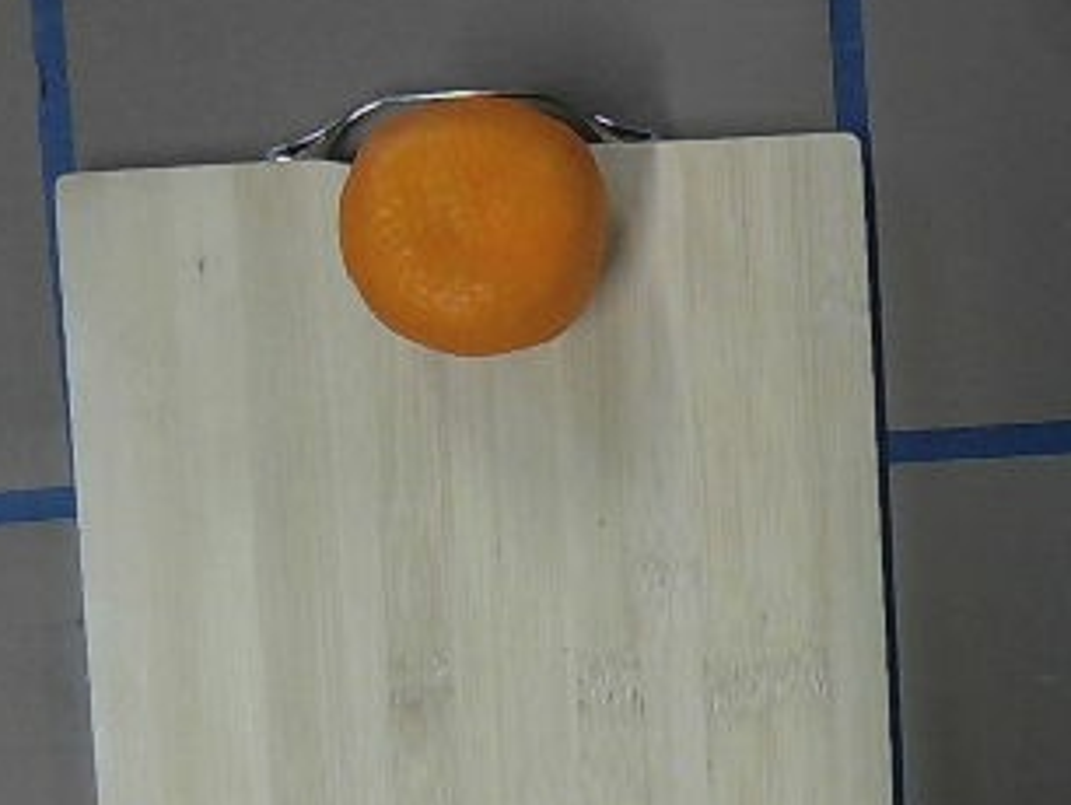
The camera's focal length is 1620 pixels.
> How wide is the orange @ x=470, y=222 from the gripper's point of view? Answer in a sentence.
The breadth of the orange @ x=470, y=222 is about 0.071 metres.
